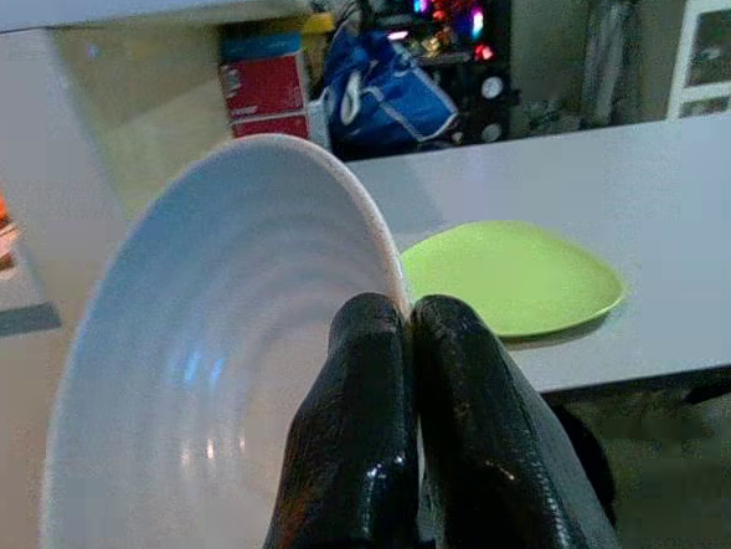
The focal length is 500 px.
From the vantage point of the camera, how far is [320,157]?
0.395 ft

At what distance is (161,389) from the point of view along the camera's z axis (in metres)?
0.184

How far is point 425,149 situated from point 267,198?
3.106ft

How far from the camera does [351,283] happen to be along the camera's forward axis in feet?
0.492

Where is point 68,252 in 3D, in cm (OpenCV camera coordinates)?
(-25.5, -1.9, 42.6)

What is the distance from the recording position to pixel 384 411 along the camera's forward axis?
63 mm

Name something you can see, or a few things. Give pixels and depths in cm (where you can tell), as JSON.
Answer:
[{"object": "green plate", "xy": [514, 278]}, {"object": "white bowl", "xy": [204, 393], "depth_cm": 18.4}]

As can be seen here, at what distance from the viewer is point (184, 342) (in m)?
0.186

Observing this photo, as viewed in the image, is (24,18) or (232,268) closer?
(232,268)

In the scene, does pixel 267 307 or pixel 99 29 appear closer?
pixel 267 307

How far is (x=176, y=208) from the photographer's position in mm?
168

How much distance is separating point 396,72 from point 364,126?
5.25 inches

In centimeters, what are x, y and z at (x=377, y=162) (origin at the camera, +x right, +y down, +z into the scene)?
(2.3, -20.8, 92.4)

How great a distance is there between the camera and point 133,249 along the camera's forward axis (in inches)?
6.84

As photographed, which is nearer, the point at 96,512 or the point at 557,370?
the point at 96,512

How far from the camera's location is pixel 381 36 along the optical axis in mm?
1008

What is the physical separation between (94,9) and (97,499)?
351 mm

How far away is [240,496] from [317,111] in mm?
889
